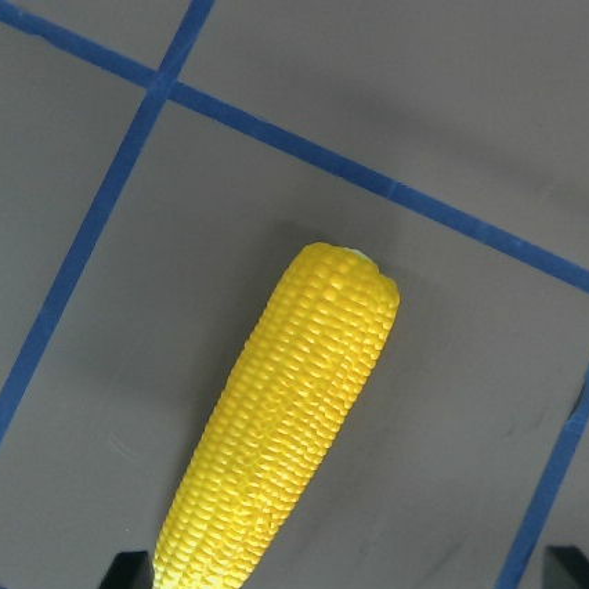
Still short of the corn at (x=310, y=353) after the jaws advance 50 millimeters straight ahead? Yes
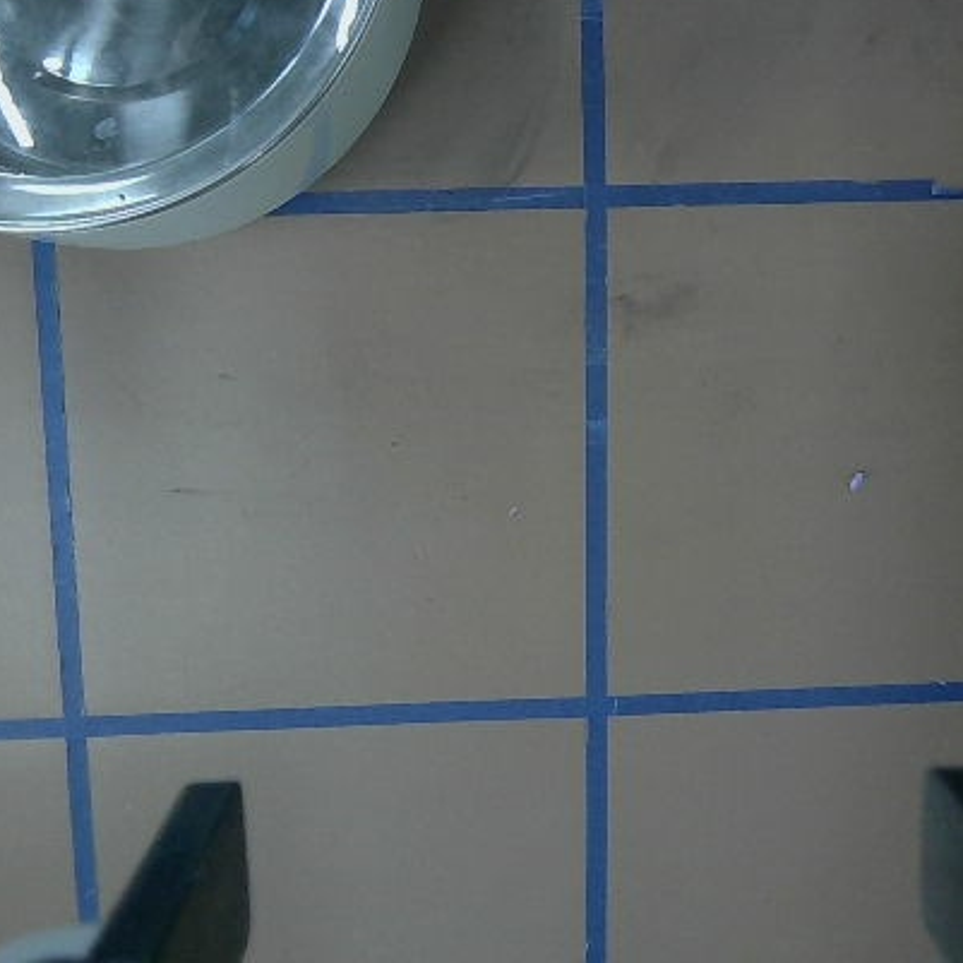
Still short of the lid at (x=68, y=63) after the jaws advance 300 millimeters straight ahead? No
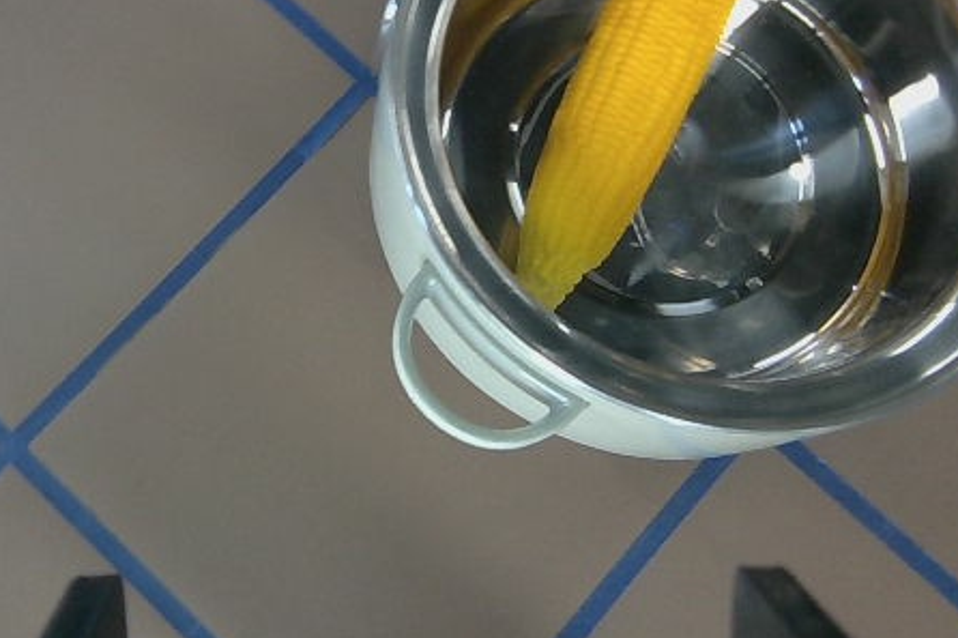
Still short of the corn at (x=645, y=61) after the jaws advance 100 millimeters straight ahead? Yes
